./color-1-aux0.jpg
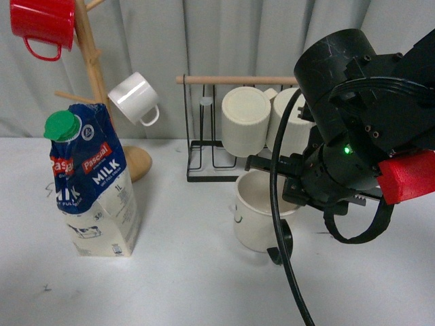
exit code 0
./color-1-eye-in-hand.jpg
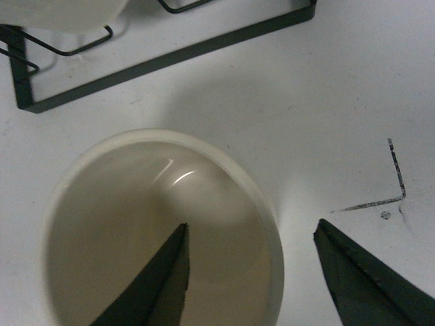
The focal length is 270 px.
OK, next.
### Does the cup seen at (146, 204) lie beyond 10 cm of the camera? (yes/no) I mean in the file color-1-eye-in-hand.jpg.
Yes

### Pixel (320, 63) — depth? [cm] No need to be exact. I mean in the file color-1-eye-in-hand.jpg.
17

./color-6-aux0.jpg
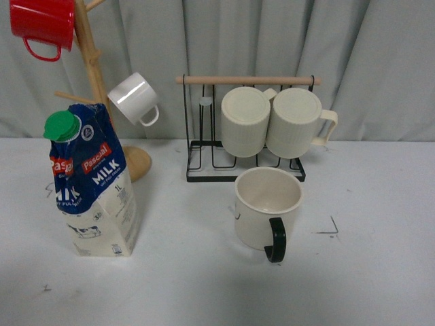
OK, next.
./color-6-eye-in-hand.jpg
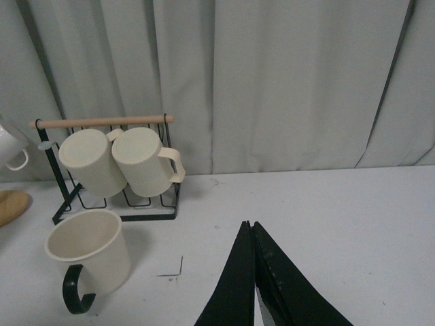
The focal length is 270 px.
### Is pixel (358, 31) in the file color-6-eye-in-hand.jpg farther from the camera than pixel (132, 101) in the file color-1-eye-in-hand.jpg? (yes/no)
Yes

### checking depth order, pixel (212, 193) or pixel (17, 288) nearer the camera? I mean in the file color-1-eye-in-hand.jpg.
pixel (212, 193)

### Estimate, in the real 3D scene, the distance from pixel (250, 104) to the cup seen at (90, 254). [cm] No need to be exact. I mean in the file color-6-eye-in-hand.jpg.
37

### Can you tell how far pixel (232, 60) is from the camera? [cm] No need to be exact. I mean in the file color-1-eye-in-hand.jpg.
18

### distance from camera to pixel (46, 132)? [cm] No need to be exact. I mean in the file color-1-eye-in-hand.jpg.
21

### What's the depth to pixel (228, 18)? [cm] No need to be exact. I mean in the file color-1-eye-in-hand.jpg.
18

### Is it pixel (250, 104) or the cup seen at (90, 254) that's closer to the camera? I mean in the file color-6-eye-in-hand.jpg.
cup seen at (90, 254)

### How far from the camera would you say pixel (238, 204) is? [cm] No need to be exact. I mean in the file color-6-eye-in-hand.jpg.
54

